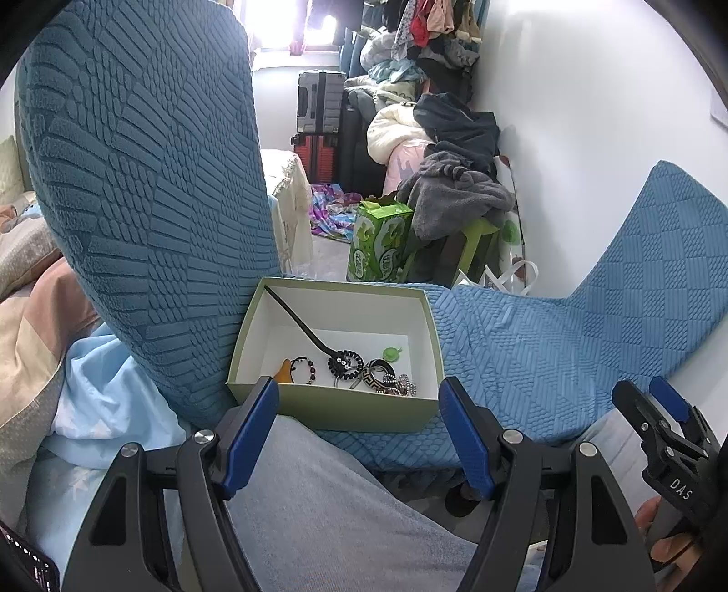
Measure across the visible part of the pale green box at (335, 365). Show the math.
True size: about 20.6 cm
Edges: (331, 429), (342, 282)
Size in the image = sqrt((342 - 331)^2 + (429 - 282)^2) = 147 px
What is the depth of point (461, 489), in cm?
60.6
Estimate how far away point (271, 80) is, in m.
1.577
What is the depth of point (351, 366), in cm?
42.5
